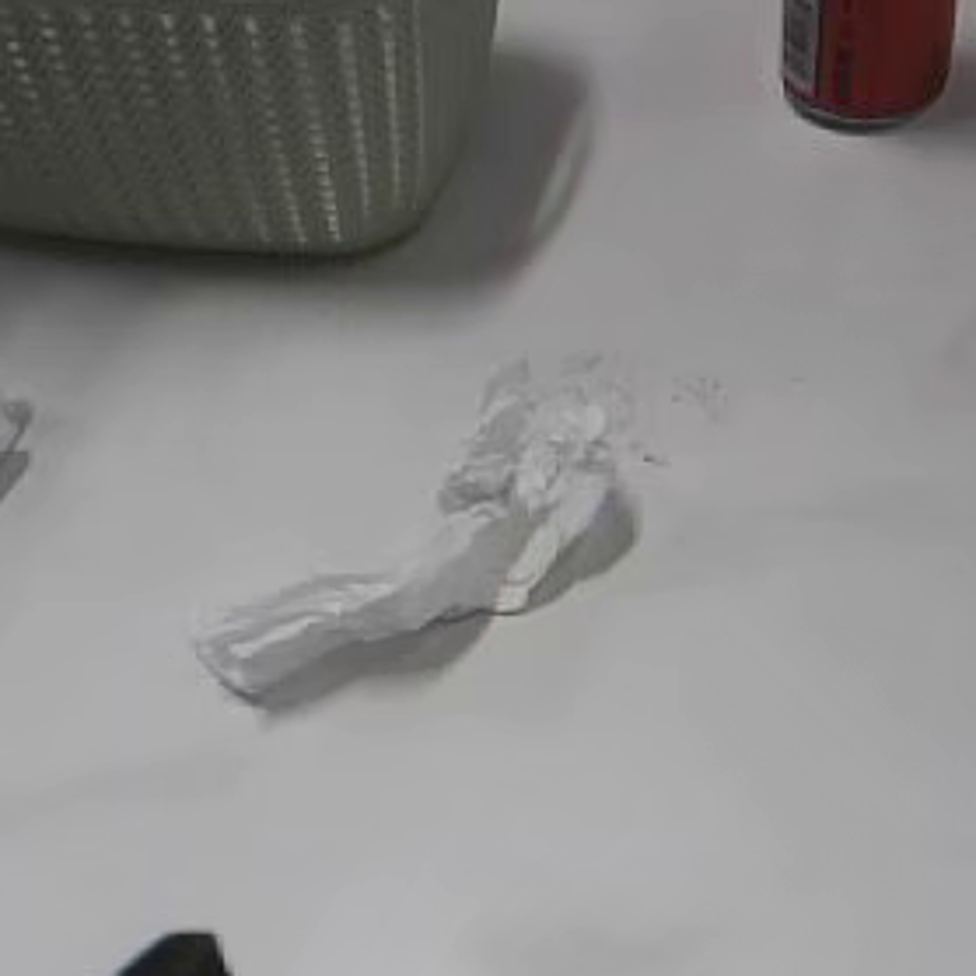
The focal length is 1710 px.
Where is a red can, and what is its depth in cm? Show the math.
Pixel: (872, 15)
Edge pixels: (781, 31), (953, 31)
Apparent span = 953 - 781 = 172 px
Actual span ≈ 5.4 cm
Depth = focal length · actual span / apparent span = 1710 · 5.4 / 172 = 53.7 cm
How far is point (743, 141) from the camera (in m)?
0.561
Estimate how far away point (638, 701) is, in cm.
41.3
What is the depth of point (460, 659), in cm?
42.1
